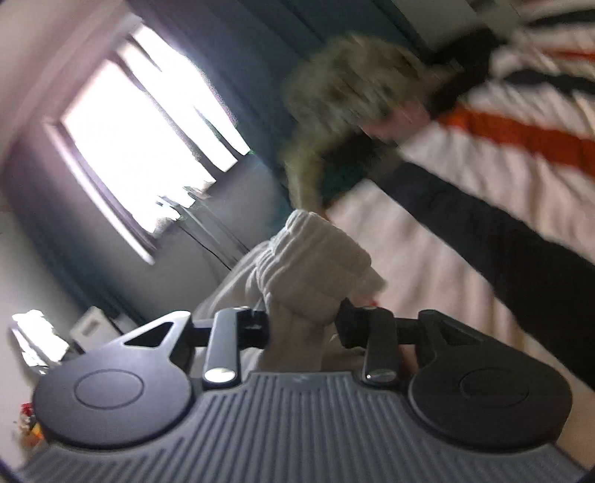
| the spot at column 181, row 109 camera depth | 1.63m |
| spatial distance the spot at column 335, row 151 to the spot at column 181, row 109 | 1.14m |
| camera-to-spot at column 411, row 119 distance | 1.08m |
| the spot at column 411, row 119 to the spot at column 280, row 49 straight line | 0.95m |
| camera range to the spot at column 280, row 49 | 1.43m |
